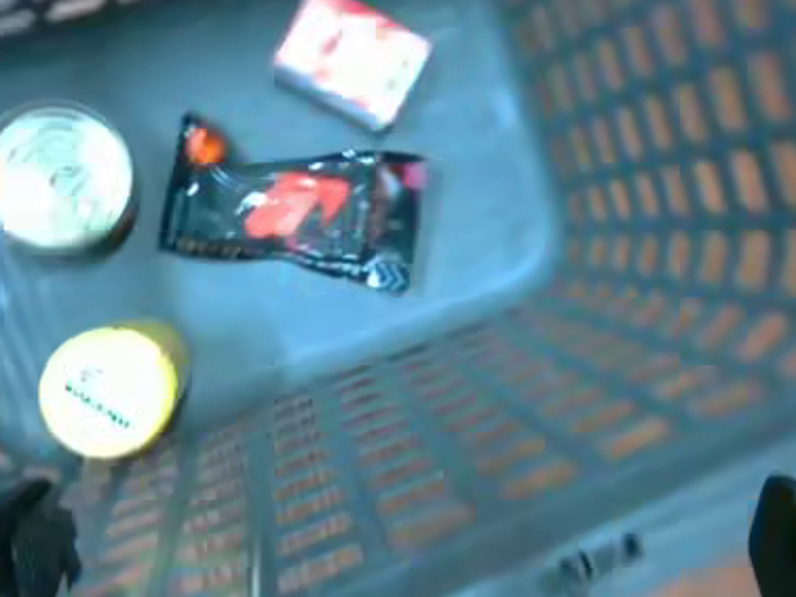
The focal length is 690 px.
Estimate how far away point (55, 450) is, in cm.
38.0
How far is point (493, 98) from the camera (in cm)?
41.8
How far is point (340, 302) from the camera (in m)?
0.406
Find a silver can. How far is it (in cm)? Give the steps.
Pixel: (53, 174)
Edges: (55, 106), (55, 252)
Size in pixels = 252 - 106 = 146 px
Physical size ≈ 7.5 cm
Distance from the camera = focal length * physical size / size in pixels = 690 * 7.5 / 146 = 35.4 cm
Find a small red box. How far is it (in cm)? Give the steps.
Pixel: (351, 55)
Edges: (290, 24), (410, 90)
Size in pixels = sqrt((410 - 290)^2 + (90 - 24)^2) = 137 px
Physical size ≈ 7.4 cm
Distance from the camera = focal length * physical size / size in pixels = 690 * 7.4 / 137 = 37.3 cm
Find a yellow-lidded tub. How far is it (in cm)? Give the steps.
Pixel: (110, 391)
Edges: (39, 391), (184, 391)
Size in pixels = 184 - 39 = 145 px
Physical size ≈ 6.2 cm
Distance from the camera = focal length * physical size / size in pixels = 690 * 6.2 / 145 = 29.5 cm
